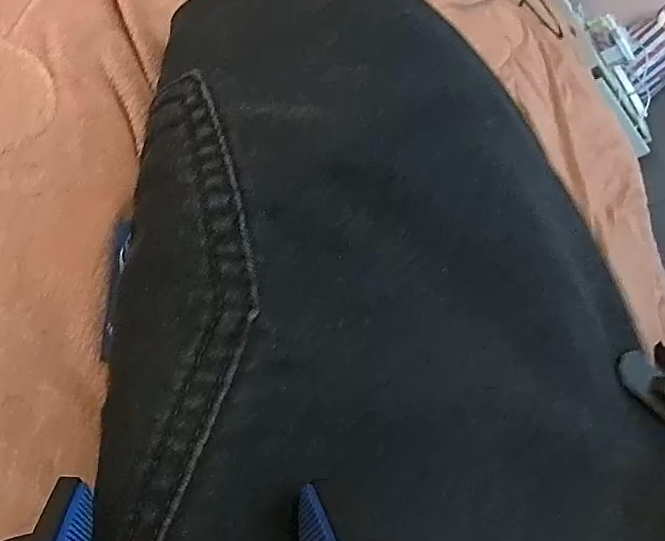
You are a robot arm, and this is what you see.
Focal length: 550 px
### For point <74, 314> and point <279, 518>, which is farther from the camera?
Point <74, 314>, it's more distant.

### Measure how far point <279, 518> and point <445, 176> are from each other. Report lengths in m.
Approximately 0.114 m.

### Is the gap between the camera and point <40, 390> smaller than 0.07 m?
No.

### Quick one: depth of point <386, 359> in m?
Approximately 0.142 m.

